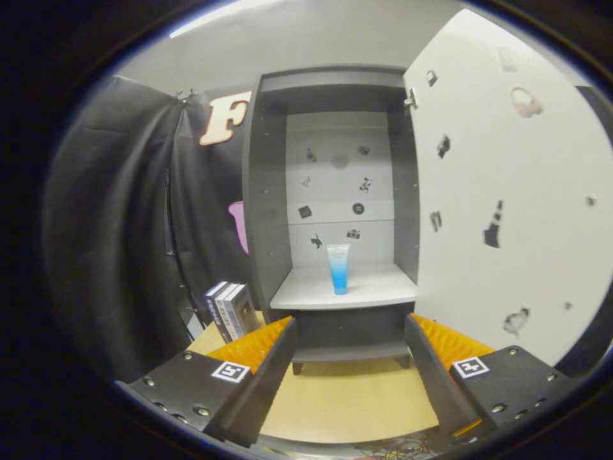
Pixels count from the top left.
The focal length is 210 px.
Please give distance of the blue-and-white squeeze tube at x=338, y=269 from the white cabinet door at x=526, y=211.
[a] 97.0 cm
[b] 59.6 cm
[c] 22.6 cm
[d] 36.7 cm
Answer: d
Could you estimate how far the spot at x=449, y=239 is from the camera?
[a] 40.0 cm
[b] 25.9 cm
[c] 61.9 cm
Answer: b
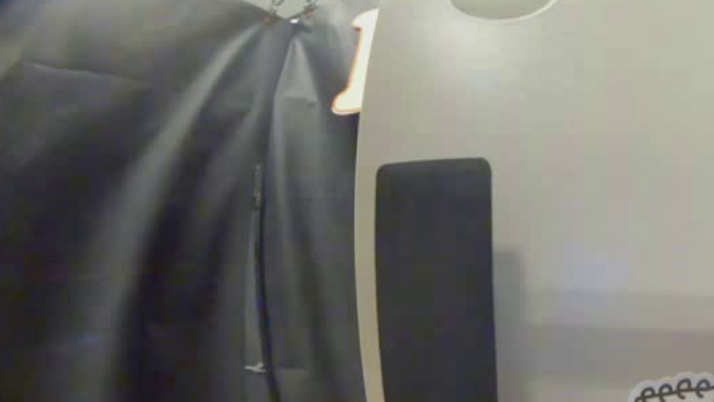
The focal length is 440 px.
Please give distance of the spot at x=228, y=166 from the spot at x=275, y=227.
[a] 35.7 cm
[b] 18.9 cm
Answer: b
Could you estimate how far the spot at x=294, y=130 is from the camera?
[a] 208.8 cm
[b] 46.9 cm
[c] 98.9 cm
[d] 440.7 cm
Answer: c
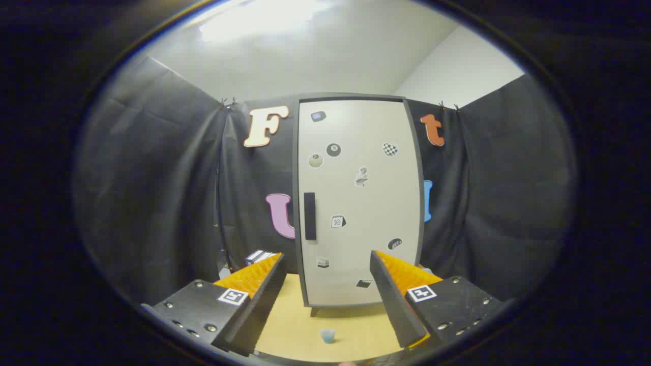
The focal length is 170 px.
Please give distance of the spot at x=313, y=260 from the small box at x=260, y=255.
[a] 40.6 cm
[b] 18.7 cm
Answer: a
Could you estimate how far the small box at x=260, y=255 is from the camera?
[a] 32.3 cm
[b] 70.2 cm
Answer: b
